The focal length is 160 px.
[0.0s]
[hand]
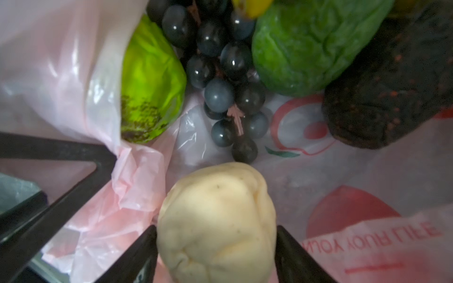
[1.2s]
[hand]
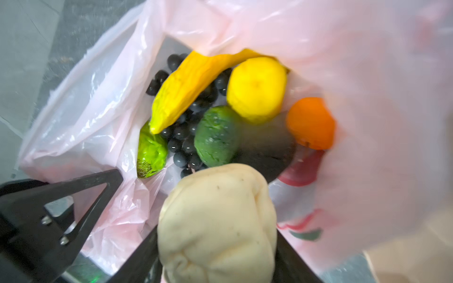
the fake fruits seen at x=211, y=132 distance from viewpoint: 162 mm.
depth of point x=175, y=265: 67 mm.
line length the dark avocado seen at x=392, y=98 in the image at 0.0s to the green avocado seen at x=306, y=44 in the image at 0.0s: 44 mm.
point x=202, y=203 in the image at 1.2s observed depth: 70 mm.
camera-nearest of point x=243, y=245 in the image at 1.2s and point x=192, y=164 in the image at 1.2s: Point x=243, y=245 in the image at 1.2s.
